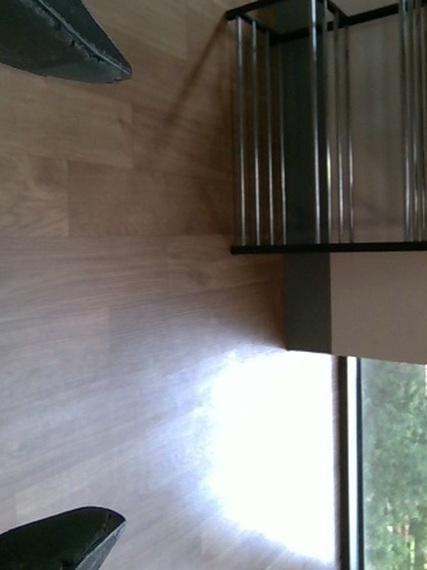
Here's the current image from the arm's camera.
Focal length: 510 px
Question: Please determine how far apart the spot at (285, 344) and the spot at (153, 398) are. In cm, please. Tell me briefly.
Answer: Roughly 47.7 cm in a straight line.

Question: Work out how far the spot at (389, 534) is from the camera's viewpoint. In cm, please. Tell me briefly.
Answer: Roughly 149.4 cm from the viewpoint.

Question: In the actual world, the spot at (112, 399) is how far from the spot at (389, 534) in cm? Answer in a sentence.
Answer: I get 110.5 cm.

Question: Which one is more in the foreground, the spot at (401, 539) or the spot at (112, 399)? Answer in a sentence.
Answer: The spot at (112, 399) is closest.

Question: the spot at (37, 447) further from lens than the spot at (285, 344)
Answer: no

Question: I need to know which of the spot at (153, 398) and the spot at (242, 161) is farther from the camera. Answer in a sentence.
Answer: The spot at (242, 161) sits farther back.

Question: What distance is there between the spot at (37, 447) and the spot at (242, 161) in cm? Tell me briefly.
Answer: Roughly 65.1 cm.

